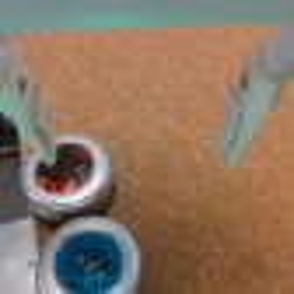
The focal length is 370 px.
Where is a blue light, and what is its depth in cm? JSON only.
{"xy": [85, 264], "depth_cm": 22.8}
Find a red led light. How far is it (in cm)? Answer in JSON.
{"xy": [71, 166], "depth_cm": 27.0}
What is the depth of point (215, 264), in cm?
27.2
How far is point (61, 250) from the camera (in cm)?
23.5
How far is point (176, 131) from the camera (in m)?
0.337
